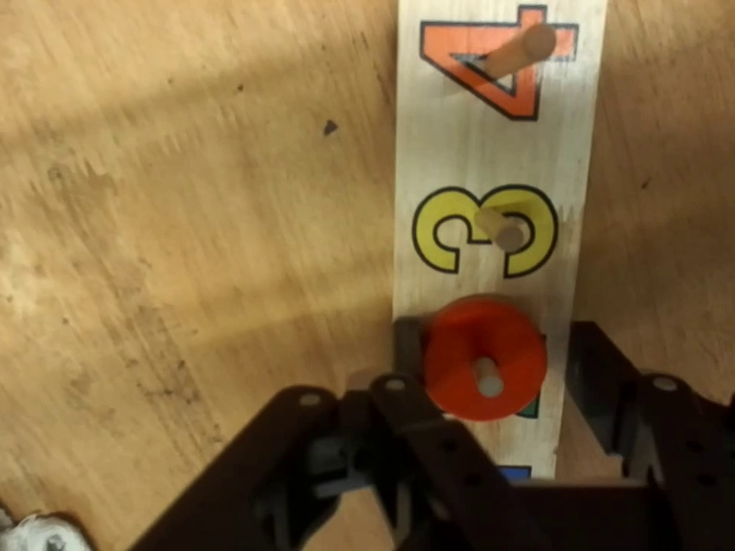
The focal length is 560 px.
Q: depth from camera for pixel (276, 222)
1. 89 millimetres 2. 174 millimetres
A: 2. 174 millimetres
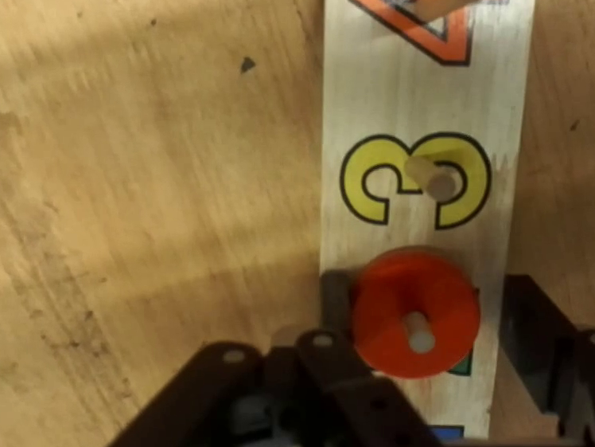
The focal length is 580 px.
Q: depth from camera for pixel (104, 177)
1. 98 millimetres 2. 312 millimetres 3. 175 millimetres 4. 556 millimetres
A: 3. 175 millimetres
